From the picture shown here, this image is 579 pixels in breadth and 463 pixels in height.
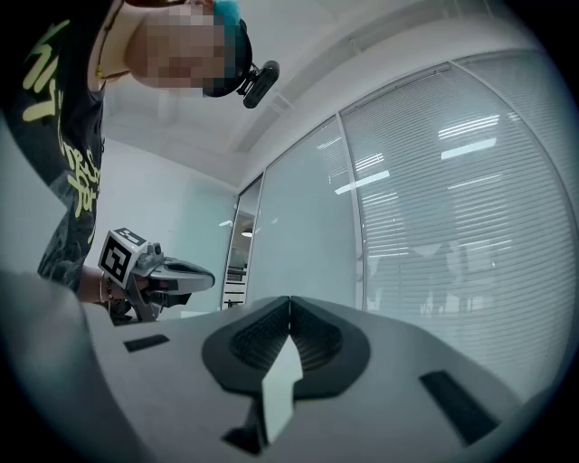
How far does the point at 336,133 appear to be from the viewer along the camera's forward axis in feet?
3.056

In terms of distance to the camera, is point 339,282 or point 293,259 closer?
point 339,282

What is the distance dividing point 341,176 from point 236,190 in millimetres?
2026

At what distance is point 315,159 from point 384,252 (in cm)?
85.8

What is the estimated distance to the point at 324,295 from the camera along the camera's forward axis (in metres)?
0.632

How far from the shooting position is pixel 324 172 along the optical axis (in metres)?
0.895

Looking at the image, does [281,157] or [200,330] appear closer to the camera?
[200,330]

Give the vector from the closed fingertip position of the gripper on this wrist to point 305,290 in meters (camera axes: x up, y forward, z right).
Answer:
(-0.281, 0.614, 0.091)

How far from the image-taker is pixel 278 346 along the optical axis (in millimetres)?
85

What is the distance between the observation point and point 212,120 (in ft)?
6.745

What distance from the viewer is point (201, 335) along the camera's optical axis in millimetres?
48

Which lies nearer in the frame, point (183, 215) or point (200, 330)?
point (200, 330)

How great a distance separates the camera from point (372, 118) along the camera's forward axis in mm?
710

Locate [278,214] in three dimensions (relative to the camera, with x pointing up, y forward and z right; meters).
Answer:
(0.133, 1.131, -0.100)

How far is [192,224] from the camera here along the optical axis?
1.724 m

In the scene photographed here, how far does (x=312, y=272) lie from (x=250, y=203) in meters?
1.745

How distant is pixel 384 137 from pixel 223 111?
110.95 inches

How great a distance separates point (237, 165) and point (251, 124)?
85.5cm

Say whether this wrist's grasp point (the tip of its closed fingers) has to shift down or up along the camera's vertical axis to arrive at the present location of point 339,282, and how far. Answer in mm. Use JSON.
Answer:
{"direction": "down", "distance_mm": 191}

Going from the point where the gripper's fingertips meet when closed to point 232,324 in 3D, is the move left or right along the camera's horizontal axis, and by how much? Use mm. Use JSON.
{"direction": "left", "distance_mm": 24}

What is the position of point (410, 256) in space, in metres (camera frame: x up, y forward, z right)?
(-0.095, 0.403, 0.441)

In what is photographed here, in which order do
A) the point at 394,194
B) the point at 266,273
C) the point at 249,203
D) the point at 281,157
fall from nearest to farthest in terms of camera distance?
the point at 394,194 → the point at 266,273 → the point at 281,157 → the point at 249,203

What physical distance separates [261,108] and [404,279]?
302.5cm

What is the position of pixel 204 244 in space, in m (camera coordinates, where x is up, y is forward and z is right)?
(-0.200, 1.766, -1.234)

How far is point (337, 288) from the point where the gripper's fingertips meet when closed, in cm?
58.1

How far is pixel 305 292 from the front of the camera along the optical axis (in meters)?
0.717

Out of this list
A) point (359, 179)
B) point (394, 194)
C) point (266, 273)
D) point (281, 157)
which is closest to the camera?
point (394, 194)
